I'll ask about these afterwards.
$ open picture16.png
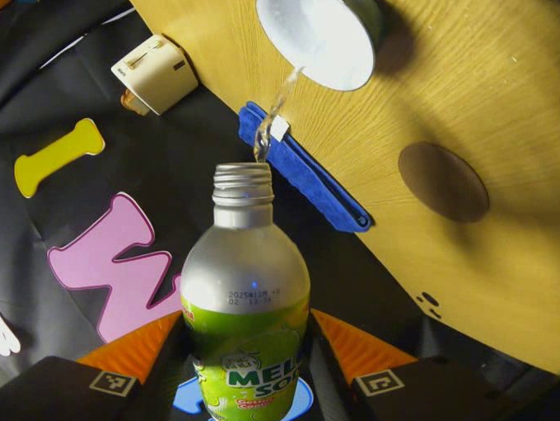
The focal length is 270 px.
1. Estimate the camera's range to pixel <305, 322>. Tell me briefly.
Looks like 0.112 m.
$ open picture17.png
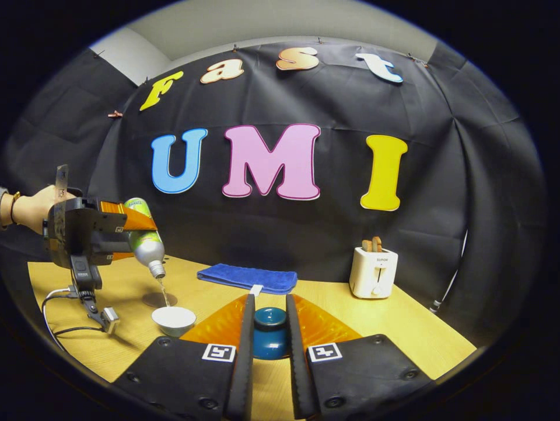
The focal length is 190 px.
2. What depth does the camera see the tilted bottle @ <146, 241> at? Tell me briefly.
Estimated at 0.267 m.
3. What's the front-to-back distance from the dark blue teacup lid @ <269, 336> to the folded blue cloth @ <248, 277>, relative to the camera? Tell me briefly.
The folded blue cloth @ <248, 277> sits 0.552 m further back.
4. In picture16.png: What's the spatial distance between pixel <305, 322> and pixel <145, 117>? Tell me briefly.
Best guess: 0.622 m.
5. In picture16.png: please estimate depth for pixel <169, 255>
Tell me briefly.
I'd say 0.454 m.
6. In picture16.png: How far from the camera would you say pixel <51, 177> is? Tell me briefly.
It's 0.461 m away.
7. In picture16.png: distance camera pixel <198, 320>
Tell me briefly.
0.094 m.
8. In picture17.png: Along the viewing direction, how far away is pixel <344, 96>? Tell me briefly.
Somewhere near 0.586 m.
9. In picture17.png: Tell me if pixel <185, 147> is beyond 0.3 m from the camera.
Yes
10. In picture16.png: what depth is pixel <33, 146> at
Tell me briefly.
0.465 m from the camera.
